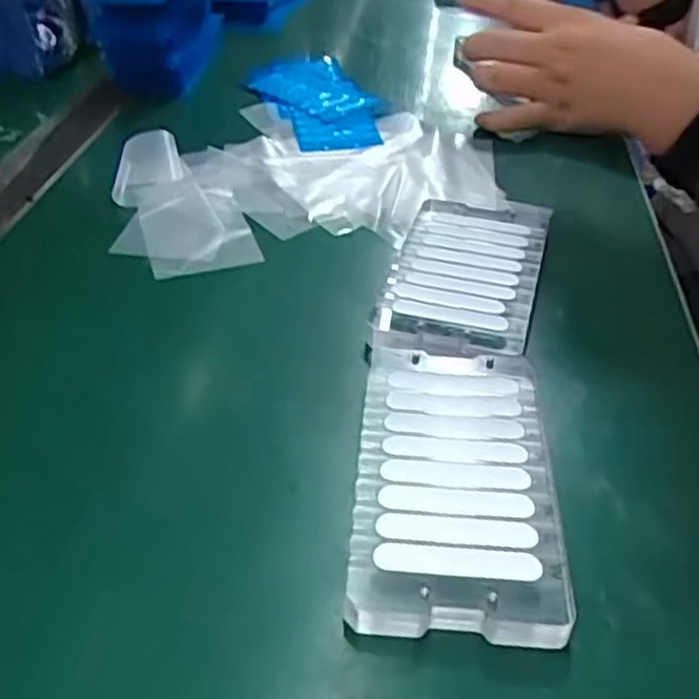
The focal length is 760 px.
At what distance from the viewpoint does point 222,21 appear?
64.4cm

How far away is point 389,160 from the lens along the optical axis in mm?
473

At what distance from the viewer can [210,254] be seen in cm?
39.2

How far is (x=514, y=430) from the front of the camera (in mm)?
282

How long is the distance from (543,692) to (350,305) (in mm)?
196

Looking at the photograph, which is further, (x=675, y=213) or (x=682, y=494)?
(x=675, y=213)

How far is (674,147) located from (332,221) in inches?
8.94

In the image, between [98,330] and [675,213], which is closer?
[98,330]

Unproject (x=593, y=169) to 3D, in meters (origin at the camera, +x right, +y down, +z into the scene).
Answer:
(0.151, -0.112, 0.473)

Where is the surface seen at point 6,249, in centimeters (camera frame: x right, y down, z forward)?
(-17.6, -5.1, 39.5)

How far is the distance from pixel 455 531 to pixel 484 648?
0.037m

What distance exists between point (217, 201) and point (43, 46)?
265mm

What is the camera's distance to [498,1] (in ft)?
1.691

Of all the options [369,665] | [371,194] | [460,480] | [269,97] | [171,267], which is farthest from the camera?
[269,97]

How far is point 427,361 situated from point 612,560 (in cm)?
10.5

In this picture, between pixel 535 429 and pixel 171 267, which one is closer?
pixel 535 429

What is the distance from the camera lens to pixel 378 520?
0.250m

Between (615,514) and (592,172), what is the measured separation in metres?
0.270

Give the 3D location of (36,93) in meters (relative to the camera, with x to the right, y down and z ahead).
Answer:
(-0.248, -0.203, 0.610)

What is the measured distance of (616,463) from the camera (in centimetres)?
28.4

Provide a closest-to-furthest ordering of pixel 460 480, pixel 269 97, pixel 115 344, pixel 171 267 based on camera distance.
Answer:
pixel 460 480
pixel 115 344
pixel 171 267
pixel 269 97

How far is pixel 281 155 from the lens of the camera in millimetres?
472

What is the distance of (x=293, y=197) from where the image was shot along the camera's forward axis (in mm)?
434
